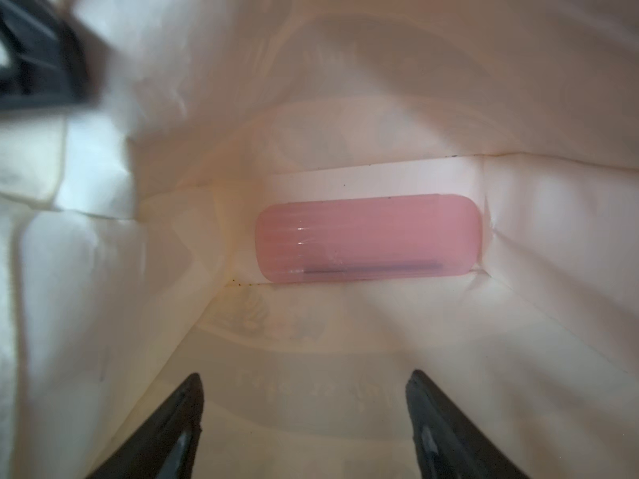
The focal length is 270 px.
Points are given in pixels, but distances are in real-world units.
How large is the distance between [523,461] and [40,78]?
235mm

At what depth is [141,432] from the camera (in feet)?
0.222

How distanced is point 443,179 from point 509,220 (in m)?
0.060

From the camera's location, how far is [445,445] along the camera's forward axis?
78mm

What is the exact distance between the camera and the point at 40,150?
0.239ft

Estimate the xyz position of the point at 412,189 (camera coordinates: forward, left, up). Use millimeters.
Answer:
(254, -86, 44)

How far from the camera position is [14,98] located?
0.062 metres

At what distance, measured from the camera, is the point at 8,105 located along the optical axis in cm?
6.3

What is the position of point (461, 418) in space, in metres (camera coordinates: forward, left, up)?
(0.075, -0.038, -0.045)

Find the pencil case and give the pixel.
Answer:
(368, 240)

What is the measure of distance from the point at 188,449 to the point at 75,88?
0.334ft

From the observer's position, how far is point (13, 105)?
0.207 feet

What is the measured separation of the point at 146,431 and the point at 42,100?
0.274ft

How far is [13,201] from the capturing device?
7.3 centimetres

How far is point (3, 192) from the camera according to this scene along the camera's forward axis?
2.83 inches
